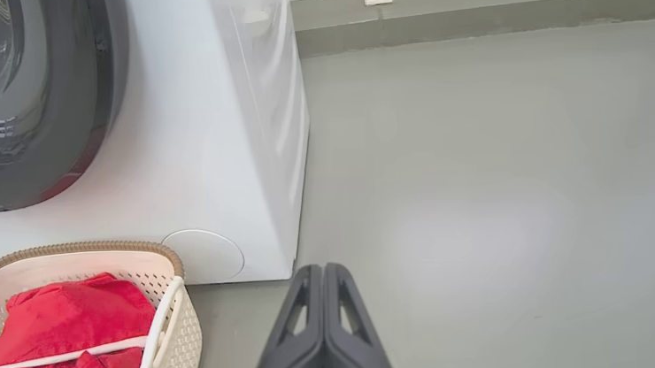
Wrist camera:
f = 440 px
**How far away from the viewer does point column 487, row 49 sit? (in inches)**
Approximately 42.6 inches

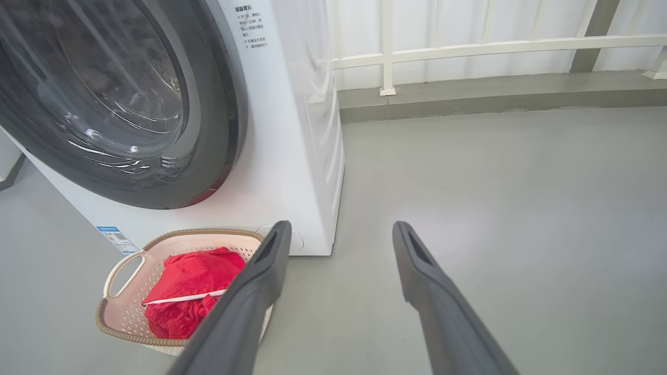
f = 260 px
**How far away from the viewer does the low grey kerb at column 495, row 98 sit? (in inches)**
Approximately 42.5 inches

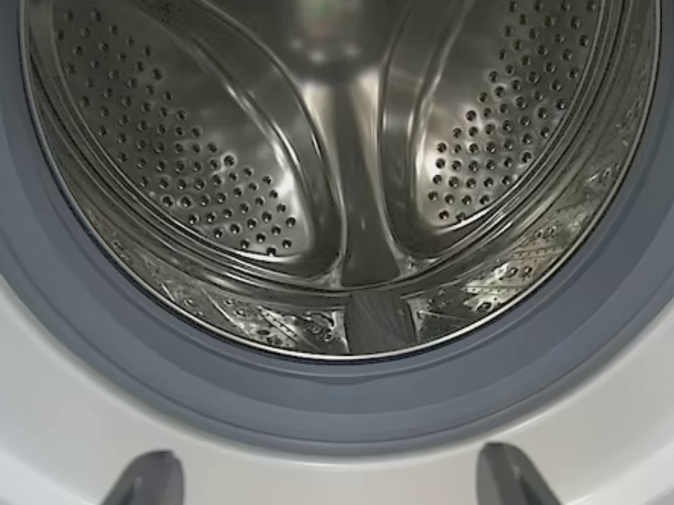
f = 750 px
**How far away from the viewer does point column 575, row 379 sit? (in inches)**
Approximately 14.7 inches

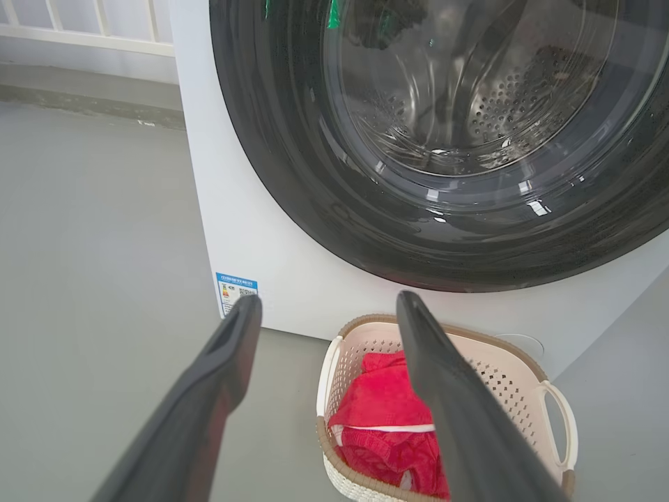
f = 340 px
**How far away from the viewer does point column 615, row 292 sit? (in inches)**
Approximately 17.2 inches

